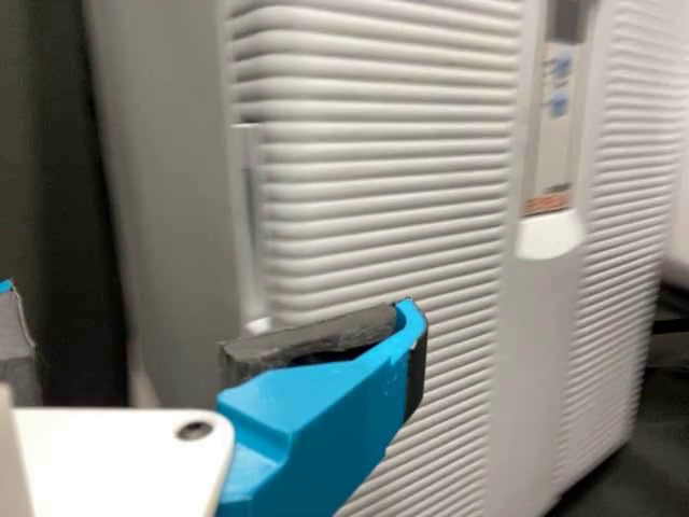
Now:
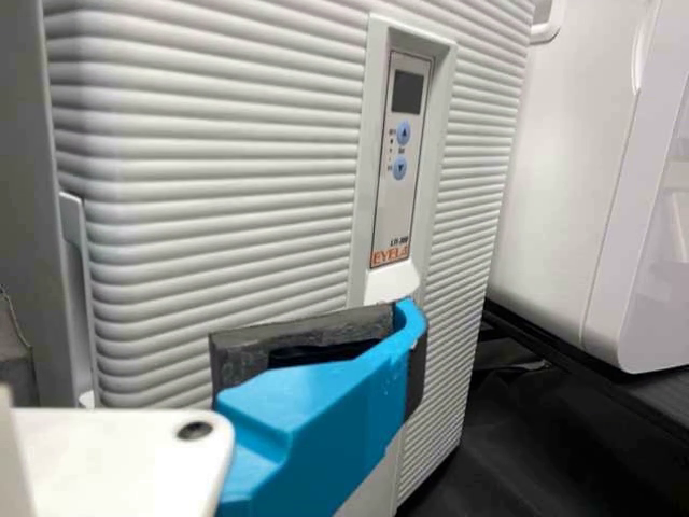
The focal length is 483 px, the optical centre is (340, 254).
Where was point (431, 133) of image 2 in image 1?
[593, 62]
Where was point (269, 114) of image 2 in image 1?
[426, 35]
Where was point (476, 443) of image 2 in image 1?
[646, 440]
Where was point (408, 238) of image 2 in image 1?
[568, 186]
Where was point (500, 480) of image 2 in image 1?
[676, 482]
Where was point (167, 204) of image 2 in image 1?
[329, 124]
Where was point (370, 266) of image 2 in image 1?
[528, 213]
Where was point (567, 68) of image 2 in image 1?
out of view
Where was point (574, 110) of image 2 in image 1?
out of view
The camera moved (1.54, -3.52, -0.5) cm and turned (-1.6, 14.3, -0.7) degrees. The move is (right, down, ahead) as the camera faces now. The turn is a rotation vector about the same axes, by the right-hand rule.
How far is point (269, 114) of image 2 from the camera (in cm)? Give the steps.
Match in image 1: (426, 35)
Lens distortion: small
Corrected for the turn = (426, 35) rotated by (1.6, -14.3, 0.7) degrees = (308, 22)
Parallax in y = 22 - 114 = -92 px
Pixels from centre = 22 - 254 = -232 px
Depth = (focal length · move down - pixels from centre · move ahead) / parallax = (483 · (-3.52) - (-232) · (-0.5)) / (-92) = (-1700.16 - 116) / (-92) = -1816.16 / (-92) = 19.7 cm
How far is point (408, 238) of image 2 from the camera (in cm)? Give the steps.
Match in image 1: (568, 186)
Lens distortion: small
Corrected for the turn = (568, 186) rotated by (1.6, -14.3, 0.7) degrees = (435, 180)
Parallax in y = 180 - 238 = -58 px
Pixels from centre = 180 - 254 = -74 px
Depth = (focal length · move down - pixels from centre · move ahead) / parallax = (483 · (-3.52) - (-74) · (-0.5)) / (-58) = (-1700.16 - 37) / (-58) = -1737.16 / (-58) = 30.0 cm
